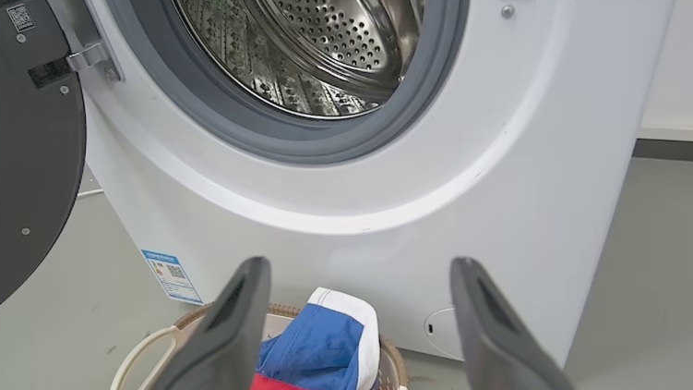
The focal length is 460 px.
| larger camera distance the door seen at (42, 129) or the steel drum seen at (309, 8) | the steel drum |
